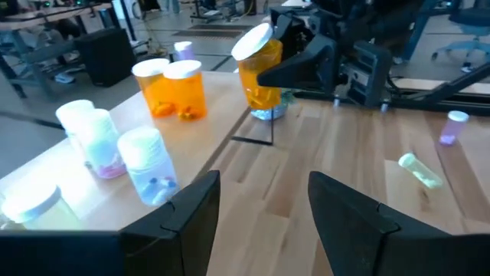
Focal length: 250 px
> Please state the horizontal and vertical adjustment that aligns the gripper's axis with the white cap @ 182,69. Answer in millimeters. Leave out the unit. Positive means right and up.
(-87, 34)
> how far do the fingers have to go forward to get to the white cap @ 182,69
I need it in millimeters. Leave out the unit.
208
